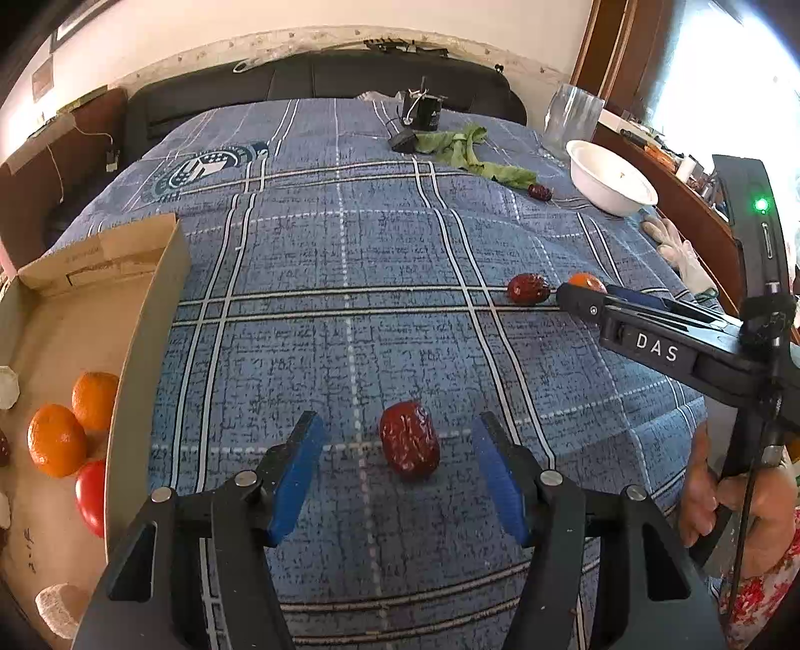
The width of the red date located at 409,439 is 2.1 centimetres.
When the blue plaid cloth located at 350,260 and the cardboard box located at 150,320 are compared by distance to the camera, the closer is the cardboard box.
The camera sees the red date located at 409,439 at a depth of 11.1 centimetres.
